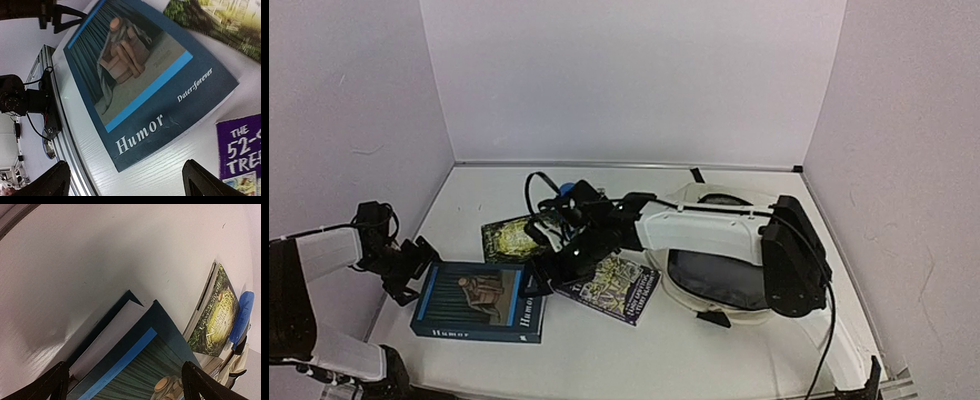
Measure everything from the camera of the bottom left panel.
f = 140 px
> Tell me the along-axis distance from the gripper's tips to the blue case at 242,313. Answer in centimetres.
18.6
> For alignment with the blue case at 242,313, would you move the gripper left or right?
right
